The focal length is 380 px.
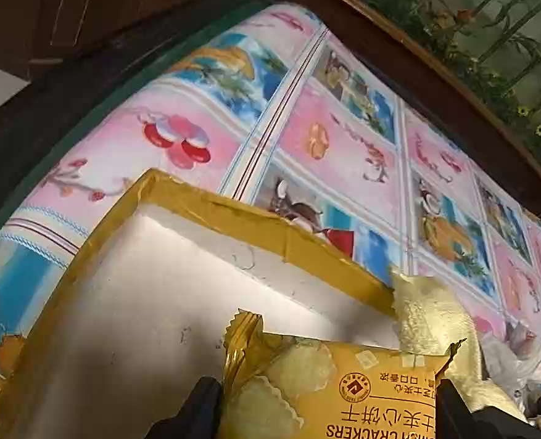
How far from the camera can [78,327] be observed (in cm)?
13.8

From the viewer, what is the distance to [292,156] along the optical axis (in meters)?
0.290

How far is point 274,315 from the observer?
19.3 centimetres

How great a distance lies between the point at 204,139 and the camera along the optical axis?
246 millimetres

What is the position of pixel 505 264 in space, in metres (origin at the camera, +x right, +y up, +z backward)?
(0.297, -0.047, -0.416)

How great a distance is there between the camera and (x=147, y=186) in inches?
6.48

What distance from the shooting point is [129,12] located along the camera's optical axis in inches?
44.12

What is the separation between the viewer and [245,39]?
1.136ft

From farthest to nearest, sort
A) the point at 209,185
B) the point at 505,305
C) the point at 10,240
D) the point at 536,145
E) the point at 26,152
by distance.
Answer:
the point at 536,145, the point at 505,305, the point at 209,185, the point at 26,152, the point at 10,240

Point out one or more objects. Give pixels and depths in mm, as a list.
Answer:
- yellow-edged tray (231, 216): 176 mm
- cheese cracker packet (329, 428): 86 mm

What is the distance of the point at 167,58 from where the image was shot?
283 mm

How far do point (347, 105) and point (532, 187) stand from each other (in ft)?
4.184

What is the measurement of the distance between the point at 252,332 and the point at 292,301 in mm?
92

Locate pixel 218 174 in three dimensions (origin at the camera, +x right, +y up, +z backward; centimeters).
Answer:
(-3.2, 2.8, -23.7)

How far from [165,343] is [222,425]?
0.230ft

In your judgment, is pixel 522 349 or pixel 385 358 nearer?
pixel 385 358

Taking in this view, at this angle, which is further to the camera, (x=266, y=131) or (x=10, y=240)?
(x=266, y=131)

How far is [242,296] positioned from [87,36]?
1.419 meters
